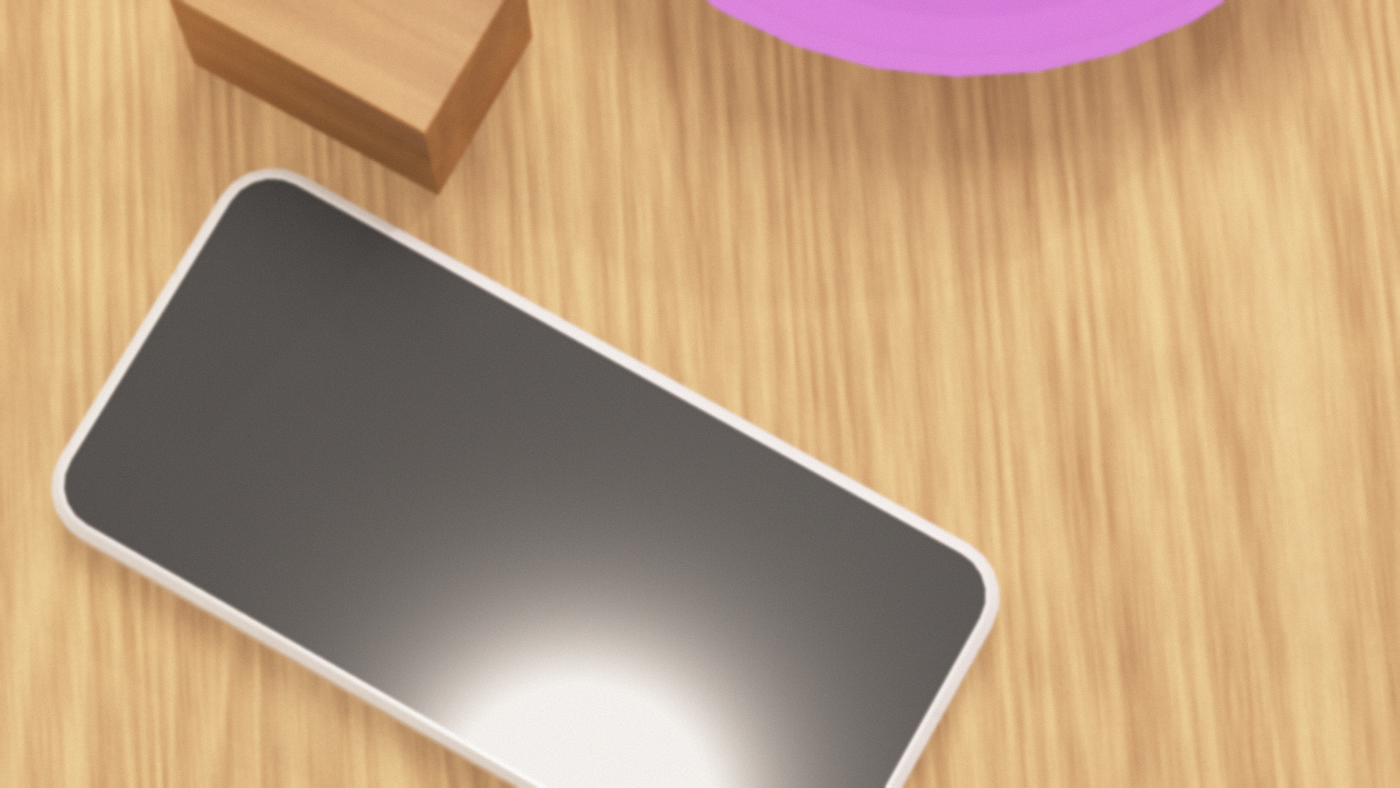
- How far does the camera sit from the phone near (509, 521)? In centimeters, please. Return JSON.
- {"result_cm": 67.9}
- How far apart, point to point, are the spot at (664, 738) and the phone near (509, 521)? In centimeters, please. Return JSON.
- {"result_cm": 4.3}
- Depth to the spot at (182, 603), please. In centimeters, please. Return JSON.
- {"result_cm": 68.4}
